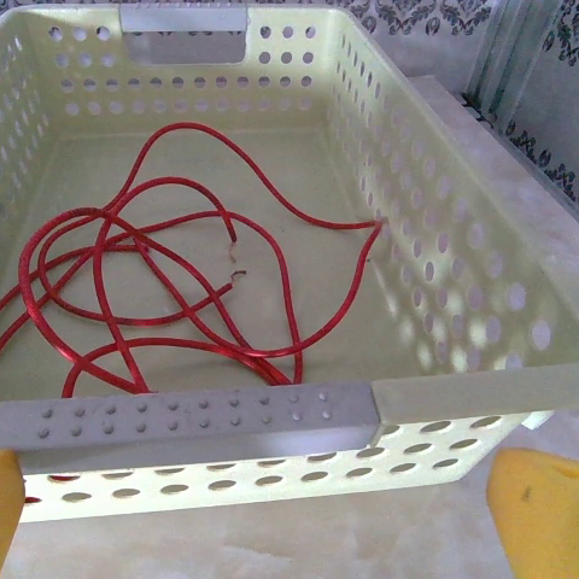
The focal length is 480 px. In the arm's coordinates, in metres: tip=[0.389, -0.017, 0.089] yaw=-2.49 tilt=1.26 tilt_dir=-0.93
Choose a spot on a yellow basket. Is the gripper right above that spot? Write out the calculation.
Yellow basket: pixel (194, 416)
Spot straight below the gripper: below the image
Offset right in the image ~ -0.013 m
Offset up in the image ~ 0.015 m
Image right, in the arm's axes = (cos(yaw), sin(yaw)) = (cos(-2.49), sin(-2.49)) = (-0.795, -0.606)
Image up, in the arm's axes = (-sin(yaw), cos(yaw)) = (0.606, -0.795)
Move = offset right * image right + offset up * image up = -0.013 * (-0.795, -0.606) + 0.015 * (0.606, -0.795) = (0.019, -0.004) m
Target = tip + move = (0.389, -0.017) + (0.019, -0.004) = (0.408, -0.021) m
Length of the move = sqrt(0.019**2 + (-0.004)**2) = 0.019 m
Lined up (within 0.02 m)? 0.019 < 0.02, so yes
